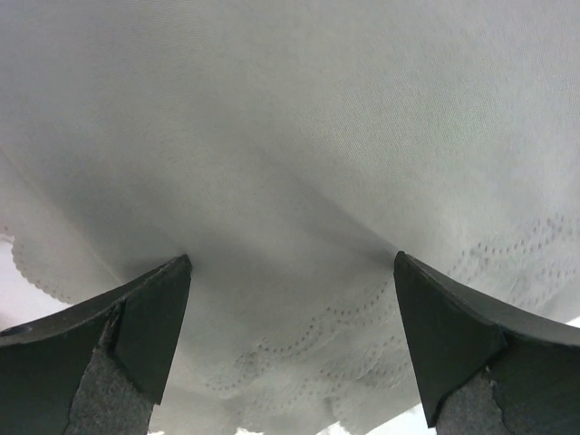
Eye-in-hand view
[INFO] the spot at pixel [397, 399] distance to camera: 18.5 centimeters
[INFO] closest to lens, the spot at pixel [234, 101] or the spot at pixel [344, 217]: The spot at pixel [234, 101]
[INFO] greater camera distance (the spot at pixel [520, 349], the spot at pixel [435, 352]): The spot at pixel [435, 352]
[INFO] the spot at pixel [283, 53] distance from lens: 11.9 centimeters
[INFO] direct distance the spot at pixel [344, 217]–the spot at pixel [283, 53]: 6.5 centimeters
[INFO] the spot at pixel [206, 135] camera distance: 12.7 centimeters
[INFO] true distance the spot at pixel [206, 135] to the spot at pixel [397, 399]: 16.2 centimeters
